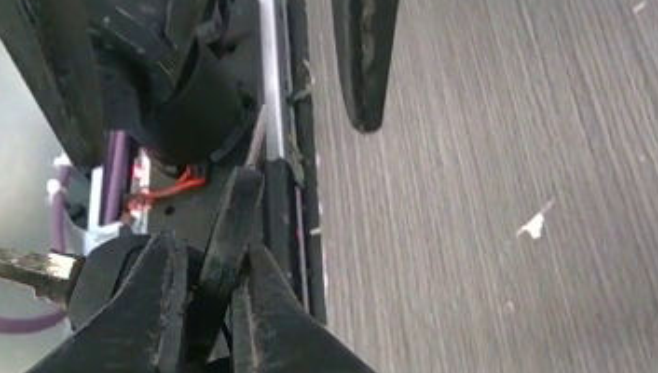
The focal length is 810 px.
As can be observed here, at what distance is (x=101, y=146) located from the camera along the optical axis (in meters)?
0.16

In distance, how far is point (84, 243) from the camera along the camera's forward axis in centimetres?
45.5

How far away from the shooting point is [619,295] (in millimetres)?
341

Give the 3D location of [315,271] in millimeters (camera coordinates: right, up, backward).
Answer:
(-8, -41, -398)

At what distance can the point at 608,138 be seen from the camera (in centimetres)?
37.5

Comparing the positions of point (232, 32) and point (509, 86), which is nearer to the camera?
point (509, 86)

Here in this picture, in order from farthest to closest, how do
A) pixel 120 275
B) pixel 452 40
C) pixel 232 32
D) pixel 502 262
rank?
pixel 232 32, pixel 452 40, pixel 502 262, pixel 120 275

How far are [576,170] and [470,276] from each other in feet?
0.22

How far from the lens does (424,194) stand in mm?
395

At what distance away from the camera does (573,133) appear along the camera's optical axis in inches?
15.04

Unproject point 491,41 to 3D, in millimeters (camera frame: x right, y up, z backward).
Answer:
(81, 74, -422)

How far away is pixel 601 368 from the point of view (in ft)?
1.09

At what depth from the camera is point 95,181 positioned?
1.562 feet

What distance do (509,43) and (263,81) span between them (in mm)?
136

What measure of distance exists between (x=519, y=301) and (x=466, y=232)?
0.04 m

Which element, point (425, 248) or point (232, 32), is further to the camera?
point (232, 32)

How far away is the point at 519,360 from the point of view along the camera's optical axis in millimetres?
343

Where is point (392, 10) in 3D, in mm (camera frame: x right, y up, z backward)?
(11, 31, -143)

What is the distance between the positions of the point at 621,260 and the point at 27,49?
10.95 inches

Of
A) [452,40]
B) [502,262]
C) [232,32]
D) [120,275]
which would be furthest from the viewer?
[232,32]

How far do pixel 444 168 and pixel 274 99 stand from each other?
0.11 metres

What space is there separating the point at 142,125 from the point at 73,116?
0.806 ft

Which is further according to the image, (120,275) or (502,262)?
(502,262)
